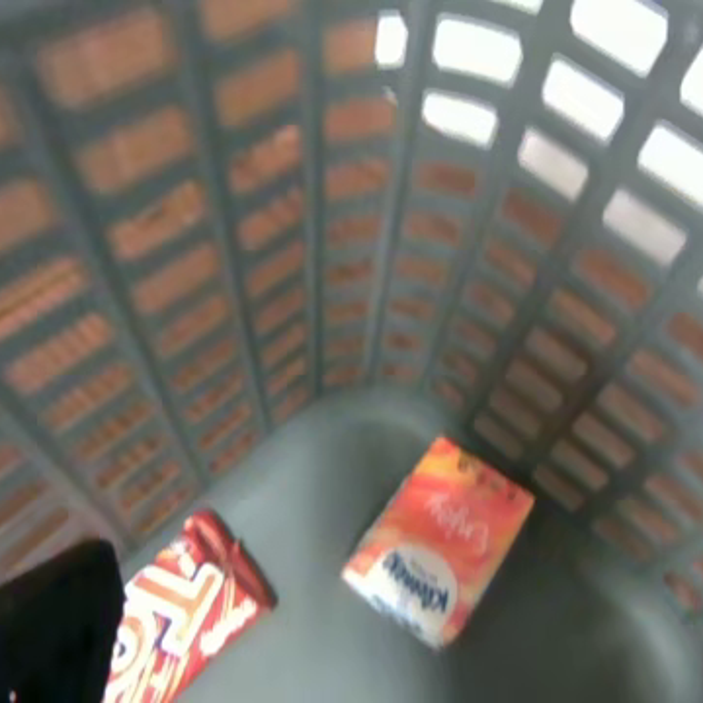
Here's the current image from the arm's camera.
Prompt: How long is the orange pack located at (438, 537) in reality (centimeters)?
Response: It comes to about 7.9 cm.

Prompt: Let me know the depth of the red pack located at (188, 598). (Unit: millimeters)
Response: Roughly 258 mm.

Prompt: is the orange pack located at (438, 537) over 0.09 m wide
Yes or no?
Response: no

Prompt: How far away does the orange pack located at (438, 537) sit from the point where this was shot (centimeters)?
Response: Around 27.4 cm.

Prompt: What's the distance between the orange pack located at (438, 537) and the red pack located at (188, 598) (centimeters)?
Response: About 10.6 cm apart.

